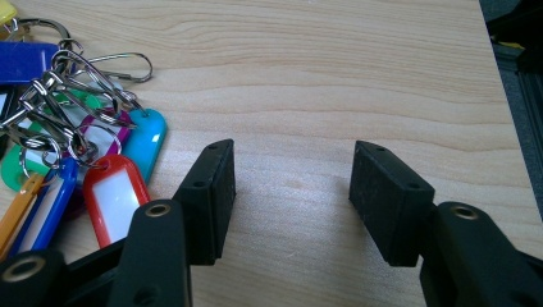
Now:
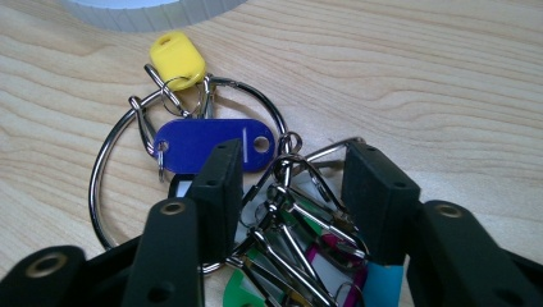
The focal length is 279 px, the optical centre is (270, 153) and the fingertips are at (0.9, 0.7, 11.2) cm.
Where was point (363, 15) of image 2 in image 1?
out of view
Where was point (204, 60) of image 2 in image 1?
[12, 7]
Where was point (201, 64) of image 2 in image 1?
[9, 9]
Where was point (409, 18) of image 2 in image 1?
out of view
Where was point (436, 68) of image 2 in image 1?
[216, 6]
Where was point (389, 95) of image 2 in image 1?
[178, 25]
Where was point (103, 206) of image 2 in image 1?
out of view
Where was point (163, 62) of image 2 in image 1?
out of view
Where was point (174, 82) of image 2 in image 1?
out of view
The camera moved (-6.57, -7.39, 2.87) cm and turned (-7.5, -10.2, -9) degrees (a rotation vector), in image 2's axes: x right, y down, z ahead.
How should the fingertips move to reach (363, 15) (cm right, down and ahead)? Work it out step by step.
Match in image 1: out of view, so can't triangulate
Estimated depth: about 14.6 cm
Right of the camera = (x - centre x) * depth / focal length = (363 - 270) * 14.6 / 279 = 4.9 cm
Down from the camera = (y - centre y) * depth / focal length = (15 - 153) * 14.6 / 279 = -7.2 cm
Offset = (right, down, depth) - fingertips = (4.9, -7.2, 14.6) - (0.9, 0.7, 11.2) = (4.0, -7.9, 3.4) cm
Is that point where the fingertips would close? no
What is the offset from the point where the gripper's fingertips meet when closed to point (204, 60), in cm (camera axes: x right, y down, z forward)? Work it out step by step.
Match in image 1: (12, 7)
Lens distortion: small
Without the rotation = (12, 7) rotated by (7.5, 10.2, 9) degrees = (101, -54)
Disparity in y = -54 - 60 = -114 px
Pixels from centre = -54 - 153 = -207 px
Depth = (focal length * move down - pixels from centre * move ahead) / disparity = (279 * (-7.39) - (-207) * 2.87) / (-114) = (-2061.81 - (-594.09)) / (-114) = -1467.72 / (-114) = 12.9 cm
Right of the camera = (x - centre x) * depth / focal length = (204 - 270) * 12.9 / 279 = -3.1 cm
Down from the camera = (y - centre y) * depth / focal length = (60 - 153) * 12.9 / 279 = -4.3 cm
Offset = (right, down, depth) - fingertips = (-3.1, -4.3, 12.9) - (0.9, 0.7, 11.2) = (-4.0, -5.0, 1.7) cm
Is that point where the fingertips would close? no
